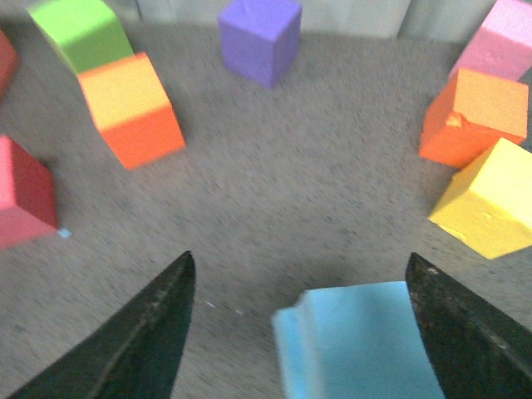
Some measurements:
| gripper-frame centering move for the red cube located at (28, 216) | Left 7.2in, down 2.4in |
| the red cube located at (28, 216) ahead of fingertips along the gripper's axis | 5.1in |
